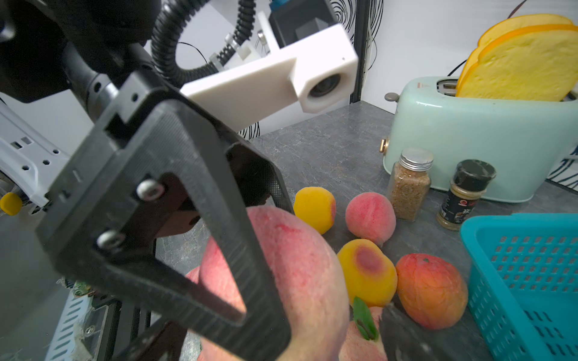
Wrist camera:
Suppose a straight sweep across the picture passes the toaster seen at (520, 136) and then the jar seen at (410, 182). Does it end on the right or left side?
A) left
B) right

A

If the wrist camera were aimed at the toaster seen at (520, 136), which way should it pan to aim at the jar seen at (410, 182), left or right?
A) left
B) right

A

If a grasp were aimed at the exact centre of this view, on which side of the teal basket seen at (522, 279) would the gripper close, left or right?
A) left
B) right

A

